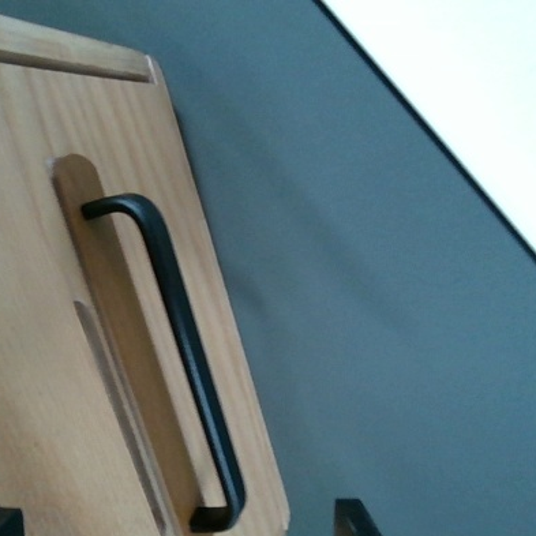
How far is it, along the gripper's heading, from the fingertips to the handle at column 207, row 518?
4.1 in
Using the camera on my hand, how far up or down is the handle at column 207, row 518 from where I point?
down by 2.2 in
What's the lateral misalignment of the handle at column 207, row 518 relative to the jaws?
right by 0.4 in
